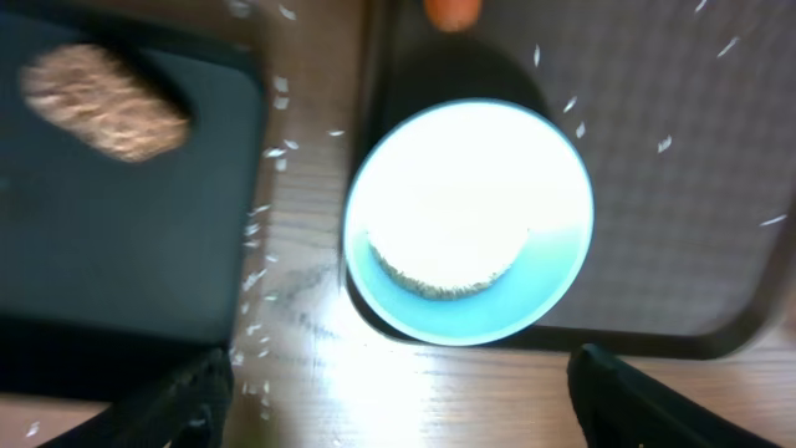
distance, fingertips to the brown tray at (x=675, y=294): 26.0 centimeters
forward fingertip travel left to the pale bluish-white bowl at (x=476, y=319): 10.4 centimeters
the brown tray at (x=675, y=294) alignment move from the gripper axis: right 18.8 centimeters / down 9.1 centimeters
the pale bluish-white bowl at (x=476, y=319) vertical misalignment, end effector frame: down 7.1 centimeters
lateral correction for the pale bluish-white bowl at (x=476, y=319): right 4.2 centimeters
